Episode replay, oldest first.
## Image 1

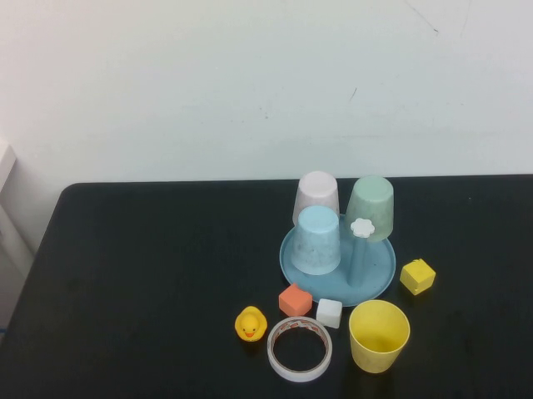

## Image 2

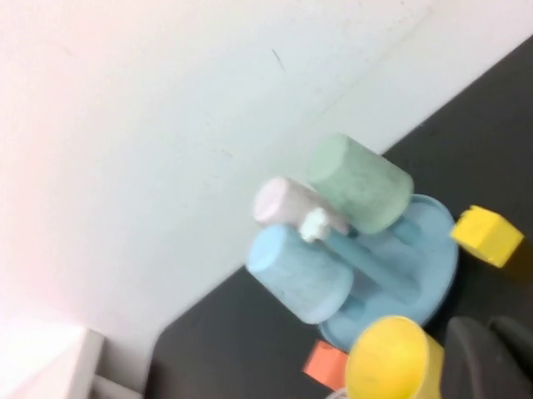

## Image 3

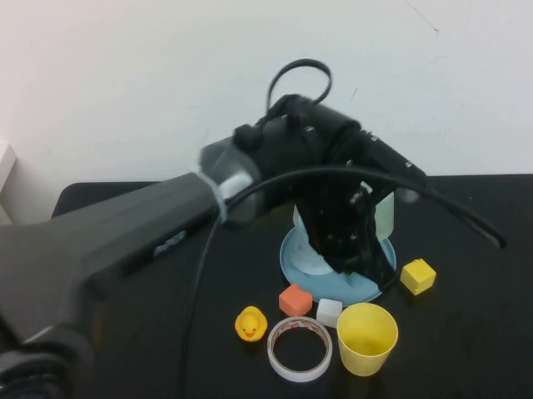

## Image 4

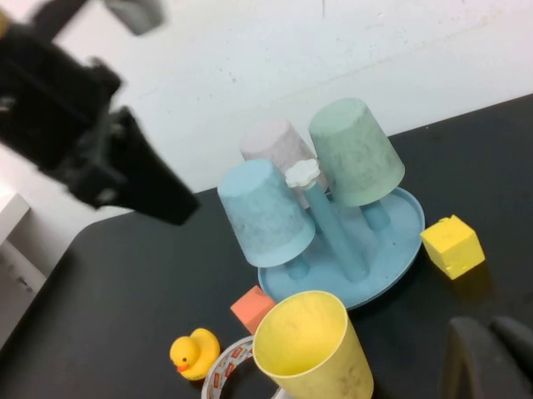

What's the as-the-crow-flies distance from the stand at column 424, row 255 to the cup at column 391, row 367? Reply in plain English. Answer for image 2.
15.1 cm or so.
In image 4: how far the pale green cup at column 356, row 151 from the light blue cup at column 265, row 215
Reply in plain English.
I'd say 9.8 cm.
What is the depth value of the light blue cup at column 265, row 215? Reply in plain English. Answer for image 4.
I'd say 46.0 cm.
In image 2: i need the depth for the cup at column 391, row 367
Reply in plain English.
Maybe 41.0 cm.
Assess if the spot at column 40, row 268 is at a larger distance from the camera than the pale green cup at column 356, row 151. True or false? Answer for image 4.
true
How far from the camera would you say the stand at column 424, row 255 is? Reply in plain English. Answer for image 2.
52.8 cm or so.
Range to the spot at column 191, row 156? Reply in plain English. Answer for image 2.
Depth: 70.8 cm.
